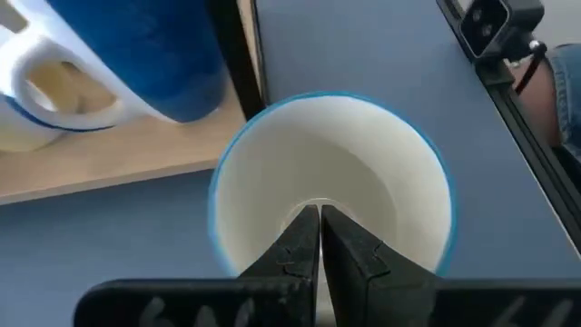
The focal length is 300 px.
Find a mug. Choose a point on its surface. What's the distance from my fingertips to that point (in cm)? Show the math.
Where the fingertips would meet: pixel (320, 218), depth ≈ 11.0 cm
Mug: pixel (325, 150), depth ≈ 12.8 cm
Ahead = object depth − fingertip depth = 12.8 − 11.0 = 1.8 cm
Right of the fingertips ≈ 0.4 cm
Down from the fingertips ≈ -2.6 cm
Total distance = √(ahead² + right² + down²) = √(1.8² + 0.4² + (-2.6)²) = 3.2 cm
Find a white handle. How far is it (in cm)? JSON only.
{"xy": [29, 49], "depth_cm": 11.8}
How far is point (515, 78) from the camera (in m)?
0.227
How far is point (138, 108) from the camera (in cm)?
16.4
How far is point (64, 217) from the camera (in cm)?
21.7
